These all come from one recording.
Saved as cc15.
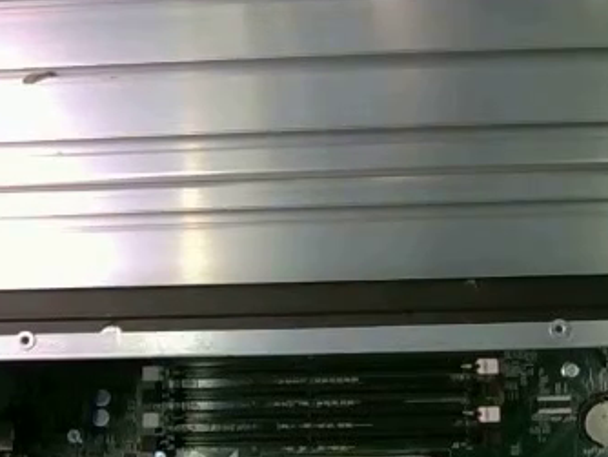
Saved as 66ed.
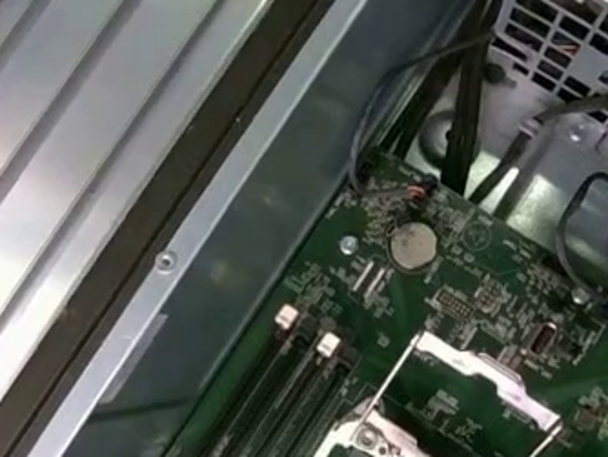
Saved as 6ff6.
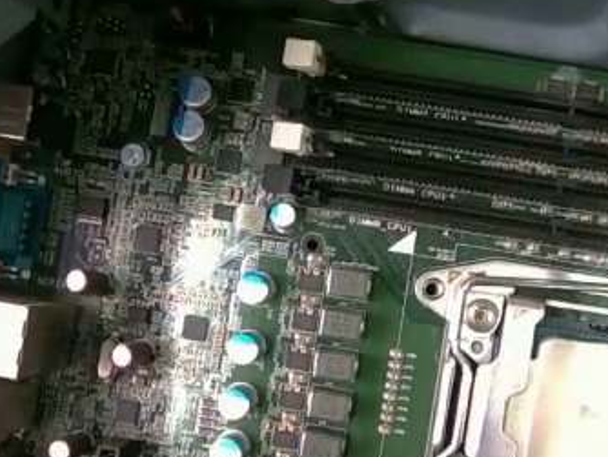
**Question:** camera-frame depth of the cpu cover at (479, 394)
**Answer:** 17.4 centimeters

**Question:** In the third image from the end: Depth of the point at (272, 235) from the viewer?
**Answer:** 37.5 centimeters

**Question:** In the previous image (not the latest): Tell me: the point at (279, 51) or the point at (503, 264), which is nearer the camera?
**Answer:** The point at (279, 51)

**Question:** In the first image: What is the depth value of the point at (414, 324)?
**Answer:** 18.1 centimeters

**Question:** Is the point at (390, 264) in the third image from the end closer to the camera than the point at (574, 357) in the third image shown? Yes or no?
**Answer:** No

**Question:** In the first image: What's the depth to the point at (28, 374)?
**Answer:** 34.2 centimeters

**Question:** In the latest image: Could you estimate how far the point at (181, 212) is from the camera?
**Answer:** 19.1 centimeters

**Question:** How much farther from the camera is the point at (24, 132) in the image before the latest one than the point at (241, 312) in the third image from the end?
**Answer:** 18.3 centimeters

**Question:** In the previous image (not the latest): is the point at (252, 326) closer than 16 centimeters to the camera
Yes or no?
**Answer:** No

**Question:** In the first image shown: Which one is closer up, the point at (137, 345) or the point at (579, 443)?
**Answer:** The point at (137, 345)

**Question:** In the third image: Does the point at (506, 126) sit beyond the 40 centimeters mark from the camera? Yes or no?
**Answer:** No

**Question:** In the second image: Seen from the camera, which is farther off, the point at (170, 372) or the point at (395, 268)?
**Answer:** The point at (395, 268)

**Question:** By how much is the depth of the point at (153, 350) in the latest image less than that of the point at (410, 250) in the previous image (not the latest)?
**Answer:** 11.4 centimeters

